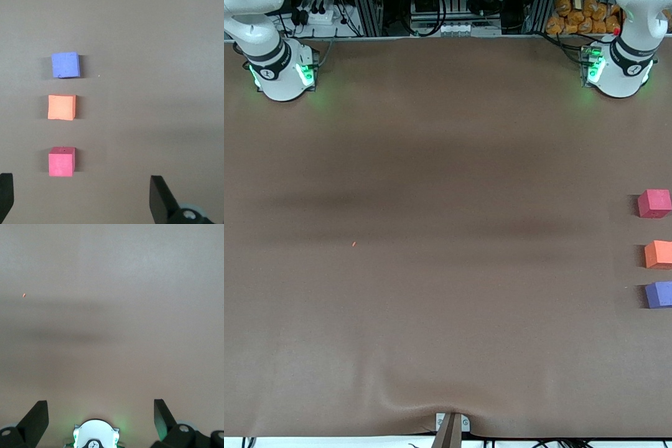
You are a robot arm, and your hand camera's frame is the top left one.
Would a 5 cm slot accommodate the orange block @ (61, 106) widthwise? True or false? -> False
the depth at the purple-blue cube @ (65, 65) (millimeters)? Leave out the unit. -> 561
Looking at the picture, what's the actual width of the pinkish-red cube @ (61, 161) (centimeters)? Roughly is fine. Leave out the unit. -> 7
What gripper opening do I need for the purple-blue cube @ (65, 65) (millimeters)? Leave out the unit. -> 65
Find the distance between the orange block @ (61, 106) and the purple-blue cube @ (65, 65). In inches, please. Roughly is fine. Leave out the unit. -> 4
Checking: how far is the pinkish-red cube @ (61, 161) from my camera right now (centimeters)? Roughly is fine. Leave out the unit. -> 58
